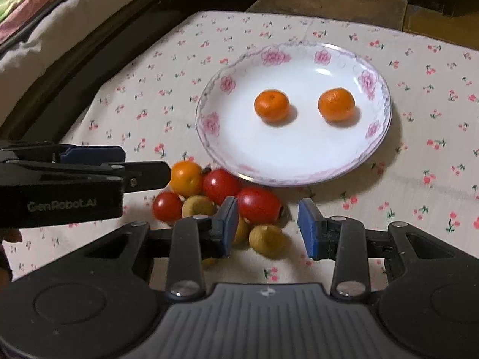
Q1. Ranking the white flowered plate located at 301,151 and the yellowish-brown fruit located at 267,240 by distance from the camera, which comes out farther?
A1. the white flowered plate

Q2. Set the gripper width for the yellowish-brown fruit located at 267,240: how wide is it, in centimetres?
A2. 2.9 cm

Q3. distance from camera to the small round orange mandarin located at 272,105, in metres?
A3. 0.267 m

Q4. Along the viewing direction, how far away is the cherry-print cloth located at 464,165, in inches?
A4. 8.6 in

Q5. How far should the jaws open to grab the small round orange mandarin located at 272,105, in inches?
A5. 1.3 in

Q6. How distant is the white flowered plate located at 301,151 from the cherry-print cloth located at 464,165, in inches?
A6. 6.3 in

